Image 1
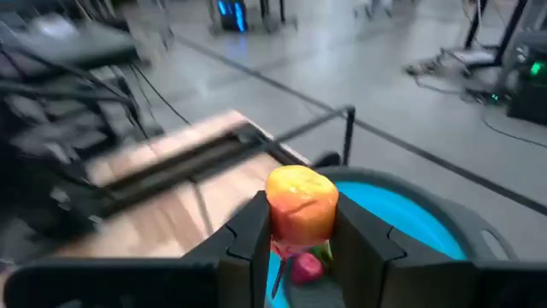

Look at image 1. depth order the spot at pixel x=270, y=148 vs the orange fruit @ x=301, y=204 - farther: the spot at pixel x=270, y=148
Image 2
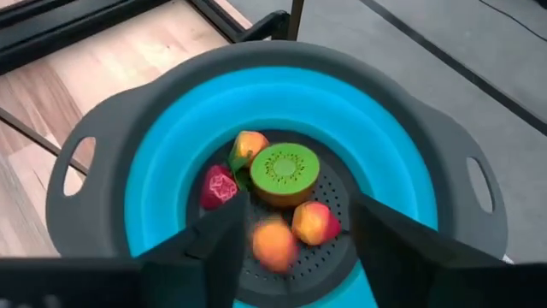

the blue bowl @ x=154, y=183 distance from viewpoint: 17.5 cm
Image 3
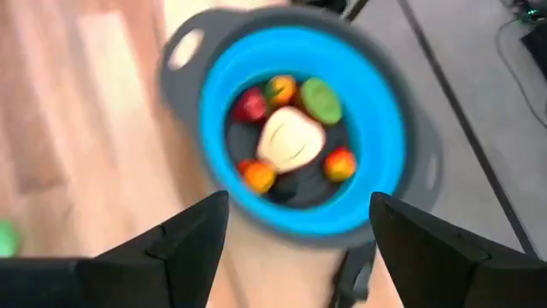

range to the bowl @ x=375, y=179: 25.7 cm
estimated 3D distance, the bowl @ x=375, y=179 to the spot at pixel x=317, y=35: 14.3 cm
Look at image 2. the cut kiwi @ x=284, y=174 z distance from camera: 20.0 cm
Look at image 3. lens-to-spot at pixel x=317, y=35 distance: 25.7 cm
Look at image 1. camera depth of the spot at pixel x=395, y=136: 205.3 cm
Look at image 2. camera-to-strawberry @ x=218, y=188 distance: 19.9 cm
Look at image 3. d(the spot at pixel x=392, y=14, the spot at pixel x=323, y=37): 177.0 cm
